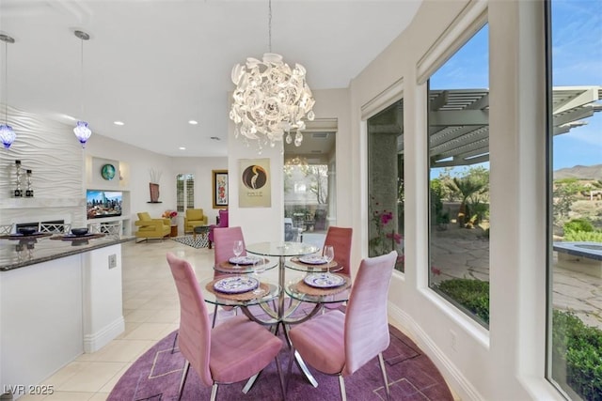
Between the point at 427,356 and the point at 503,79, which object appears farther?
the point at 427,356

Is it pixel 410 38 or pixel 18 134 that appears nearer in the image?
pixel 410 38

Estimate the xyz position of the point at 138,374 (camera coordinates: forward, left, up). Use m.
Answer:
(1.97, 1.26, -1.35)

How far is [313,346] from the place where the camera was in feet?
5.15

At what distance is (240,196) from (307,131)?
4.93 ft

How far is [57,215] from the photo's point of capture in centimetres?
546

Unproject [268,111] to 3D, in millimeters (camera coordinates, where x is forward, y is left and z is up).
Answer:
(2324, 297, 819)

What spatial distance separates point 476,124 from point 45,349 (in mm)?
3710

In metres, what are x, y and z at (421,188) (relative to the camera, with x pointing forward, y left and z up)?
(2.45, -1.17, 0.12)

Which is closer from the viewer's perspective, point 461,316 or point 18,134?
point 461,316

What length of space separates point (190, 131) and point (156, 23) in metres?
4.17

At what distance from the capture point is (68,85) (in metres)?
3.78

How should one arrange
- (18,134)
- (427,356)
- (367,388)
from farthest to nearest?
(18,134) > (427,356) > (367,388)

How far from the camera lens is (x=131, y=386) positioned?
6.01 ft

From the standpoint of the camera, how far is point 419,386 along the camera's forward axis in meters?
1.82

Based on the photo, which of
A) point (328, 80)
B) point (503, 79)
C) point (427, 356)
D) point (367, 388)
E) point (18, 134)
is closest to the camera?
point (503, 79)

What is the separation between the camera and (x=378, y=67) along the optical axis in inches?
122

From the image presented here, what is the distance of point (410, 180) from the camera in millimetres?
2523

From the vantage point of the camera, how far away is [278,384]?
186 centimetres

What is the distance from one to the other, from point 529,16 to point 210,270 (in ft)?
16.7

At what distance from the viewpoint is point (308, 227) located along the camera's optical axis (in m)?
4.43

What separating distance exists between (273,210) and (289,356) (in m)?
2.27

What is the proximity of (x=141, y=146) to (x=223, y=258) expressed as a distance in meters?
7.22
